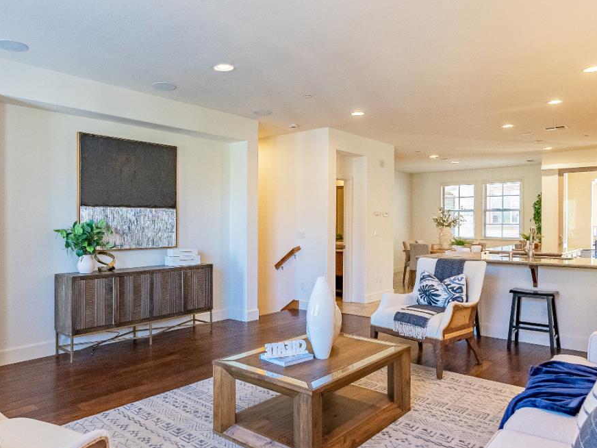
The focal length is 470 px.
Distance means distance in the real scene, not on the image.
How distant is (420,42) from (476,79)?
48.7 inches

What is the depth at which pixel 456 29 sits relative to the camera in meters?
3.46

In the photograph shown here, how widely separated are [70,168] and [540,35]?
428cm

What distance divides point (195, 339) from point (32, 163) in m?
2.47

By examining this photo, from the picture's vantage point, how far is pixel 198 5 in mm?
2976

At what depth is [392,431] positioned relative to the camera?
2848mm

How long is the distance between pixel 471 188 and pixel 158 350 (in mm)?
10080

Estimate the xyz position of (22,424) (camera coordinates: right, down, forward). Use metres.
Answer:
(-1.12, 0.81, 1.80)

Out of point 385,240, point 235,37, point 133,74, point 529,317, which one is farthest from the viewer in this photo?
point 385,240

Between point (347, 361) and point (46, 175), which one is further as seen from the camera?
point (46, 175)

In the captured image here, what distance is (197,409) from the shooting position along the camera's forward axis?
3.11 meters

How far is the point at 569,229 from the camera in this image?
383 inches

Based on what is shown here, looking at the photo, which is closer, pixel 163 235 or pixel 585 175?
pixel 163 235

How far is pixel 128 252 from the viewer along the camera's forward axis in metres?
5.15

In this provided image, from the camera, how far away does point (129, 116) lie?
15.8 feet

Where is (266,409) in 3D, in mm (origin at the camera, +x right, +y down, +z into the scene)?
(-207, 1176, 2927)

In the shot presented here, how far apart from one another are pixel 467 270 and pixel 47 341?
13.5 feet

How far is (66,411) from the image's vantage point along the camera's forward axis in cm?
306

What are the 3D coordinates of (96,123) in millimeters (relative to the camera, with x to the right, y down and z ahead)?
(-2149, -1064, 4877)

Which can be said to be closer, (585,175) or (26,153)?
(26,153)

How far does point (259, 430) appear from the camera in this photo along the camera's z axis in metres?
2.65

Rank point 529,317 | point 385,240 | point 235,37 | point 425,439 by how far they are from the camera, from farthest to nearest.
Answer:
point 385,240 → point 529,317 → point 235,37 → point 425,439

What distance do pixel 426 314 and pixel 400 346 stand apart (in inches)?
38.9
